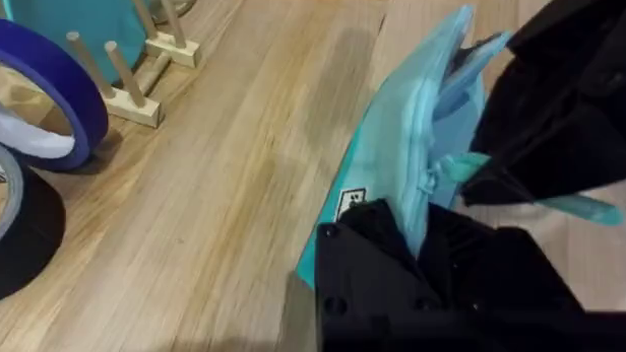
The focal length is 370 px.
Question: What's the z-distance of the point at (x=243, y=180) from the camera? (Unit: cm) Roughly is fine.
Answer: 28

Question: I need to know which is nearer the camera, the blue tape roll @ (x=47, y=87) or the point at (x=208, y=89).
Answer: blue tape roll @ (x=47, y=87)

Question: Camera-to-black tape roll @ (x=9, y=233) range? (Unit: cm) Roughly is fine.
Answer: 20

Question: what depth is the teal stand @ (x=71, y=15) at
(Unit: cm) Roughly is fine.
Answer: 24

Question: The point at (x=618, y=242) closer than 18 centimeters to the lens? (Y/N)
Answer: N

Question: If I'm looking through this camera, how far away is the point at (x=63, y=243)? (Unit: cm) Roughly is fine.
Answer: 24

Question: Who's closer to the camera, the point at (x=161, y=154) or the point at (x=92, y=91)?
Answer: point at (x=92, y=91)

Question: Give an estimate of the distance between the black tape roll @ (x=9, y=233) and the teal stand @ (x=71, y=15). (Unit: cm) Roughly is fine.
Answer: 14

